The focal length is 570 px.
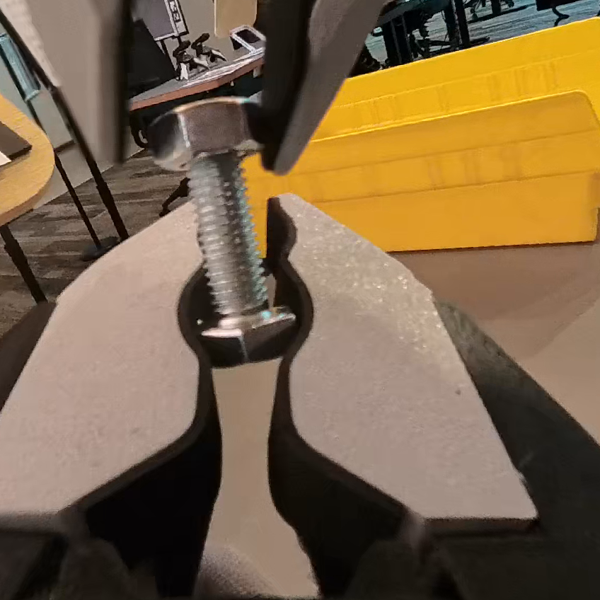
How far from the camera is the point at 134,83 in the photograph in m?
2.96

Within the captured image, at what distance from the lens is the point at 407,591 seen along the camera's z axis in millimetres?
60

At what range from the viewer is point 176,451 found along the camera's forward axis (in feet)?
0.23

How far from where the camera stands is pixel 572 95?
12.75 inches

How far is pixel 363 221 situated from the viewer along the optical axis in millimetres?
438

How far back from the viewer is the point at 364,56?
148.06 inches

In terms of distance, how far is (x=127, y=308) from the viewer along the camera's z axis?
9.0 centimetres

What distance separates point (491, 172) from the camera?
0.37m
